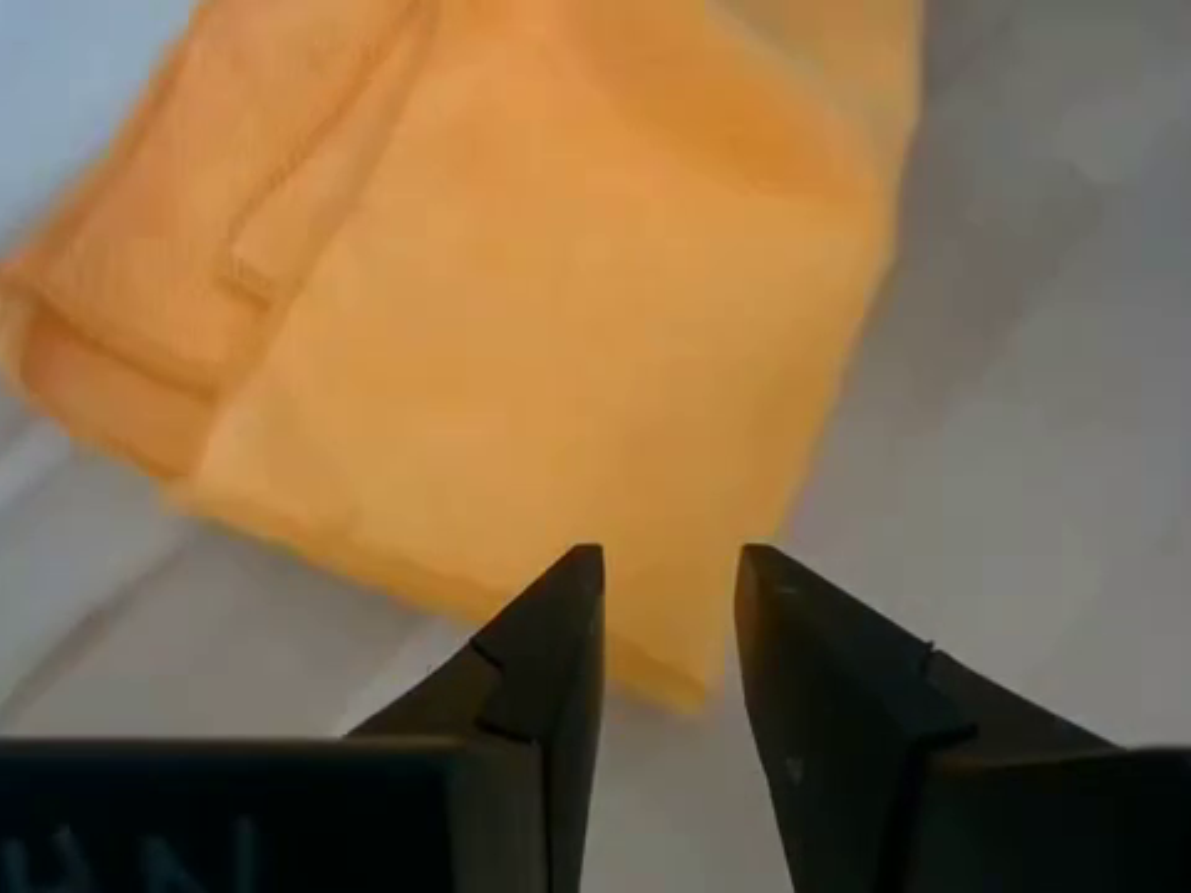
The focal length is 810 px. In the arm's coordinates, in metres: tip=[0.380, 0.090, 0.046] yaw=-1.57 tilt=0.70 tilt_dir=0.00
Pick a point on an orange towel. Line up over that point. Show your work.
Orange towel: pixel (445, 281)
Where the gripper would land: (648, 635)
Gap right in the image ≈ -0.041 m
Gap up in the image ≈ 0.073 m
Image right, in the arm's axes = (cos(yaw), sin(yaw)) = (cos(-1.57), sin(-1.57)) = (0.001, -1.000)
Image up, in the arm's axes = (-sin(yaw), cos(yaw)) = (1.000, 0.001)
Move = gap right · image right + gap up · image up = -0.041 · (0.001, -1.000) + 0.073 · (1.000, 0.001) = (0.073, 0.041) m
Goal = tip + move = (0.380, 0.090) + (0.073, 0.041) = (0.453, 0.131) m
Distance to move = √(0.073² + 0.041²) = 0.084 m
Lined up to begin with (within 0.02 m)? 0.084 ≥ 0.02, so no
